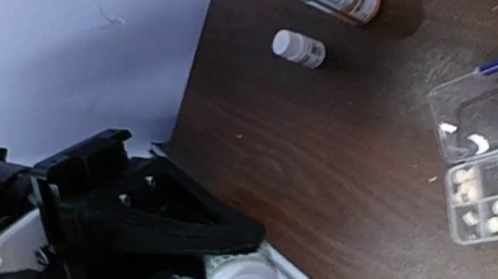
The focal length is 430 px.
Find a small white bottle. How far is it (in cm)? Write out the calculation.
Location: (295, 47)
Edge pixels: (273, 39), (324, 58)
Size in pixels = sqrt((324 - 273)^2 + (58 - 39)^2) = 54 px
Actual size: about 6.5 cm
Distance from the camera = focal length * actual size / size in pixels = 430 * 6.5 / 54 = 51.8 cm
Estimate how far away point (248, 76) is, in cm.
61.6
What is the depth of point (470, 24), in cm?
32.7
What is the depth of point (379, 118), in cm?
40.4
